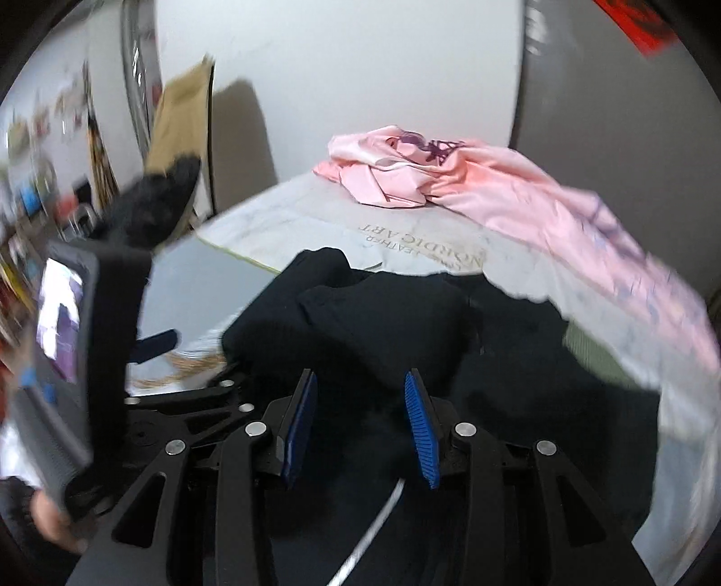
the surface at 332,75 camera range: 0.571 m
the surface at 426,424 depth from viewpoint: 0.080 m
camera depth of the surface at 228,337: 0.188 m
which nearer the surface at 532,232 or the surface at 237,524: The surface at 237,524
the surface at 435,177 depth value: 0.435 m
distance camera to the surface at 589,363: 0.210 m
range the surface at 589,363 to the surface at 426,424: 0.249 m
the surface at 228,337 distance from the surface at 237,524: 0.167 m
